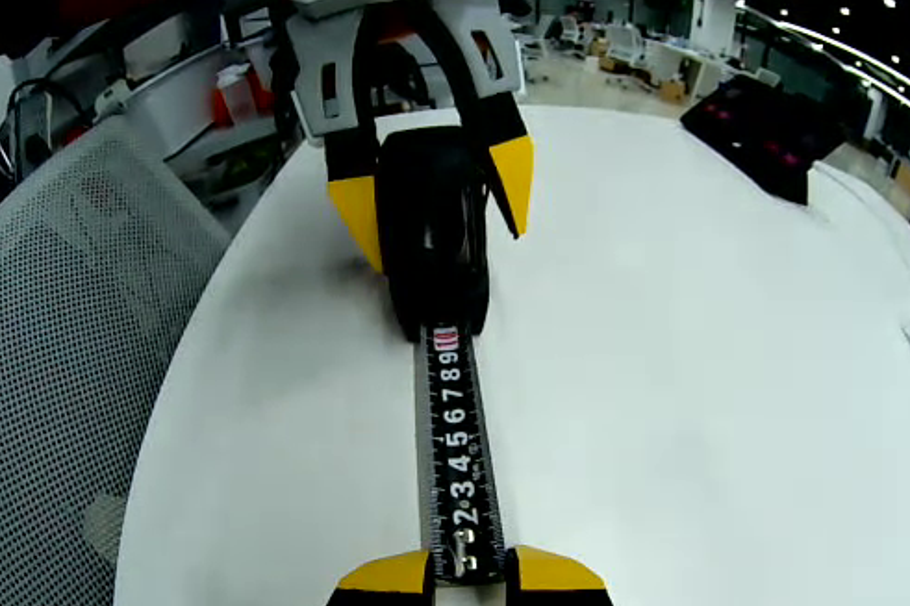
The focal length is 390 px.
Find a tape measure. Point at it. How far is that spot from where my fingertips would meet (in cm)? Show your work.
Where the fingertips would meet: pixel (483, 535), depth: about 12.5 cm
Tape measure: pixel (460, 495), depth: about 12.8 cm
Ahead = object depth - fingertip depth = 12.8 - 12.5 = 0.3 cm
Right of the fingertips: about -0.8 cm
Down from the fingertips: about -1.4 cm
Total distance = sqrt(ahead^2 + right^2 + down^2) = sqrt(0.3^2 + (-0.8)^2 + (-1.4)^2) = 1.6 cm
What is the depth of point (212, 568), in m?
0.117
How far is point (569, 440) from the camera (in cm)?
15.3
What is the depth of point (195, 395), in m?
0.172
